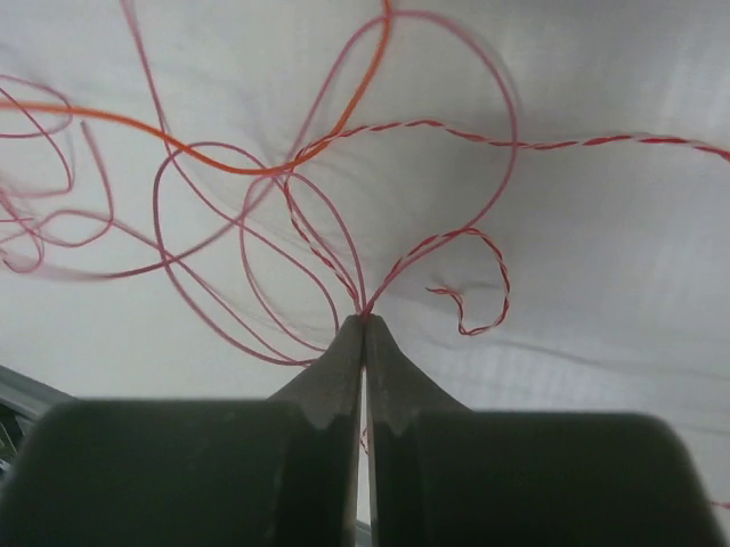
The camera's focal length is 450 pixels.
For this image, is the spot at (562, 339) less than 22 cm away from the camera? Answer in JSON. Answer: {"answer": true}
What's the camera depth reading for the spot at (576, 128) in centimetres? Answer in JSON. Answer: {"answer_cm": 11.8}
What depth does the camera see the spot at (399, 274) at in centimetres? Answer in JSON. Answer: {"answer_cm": 15.9}
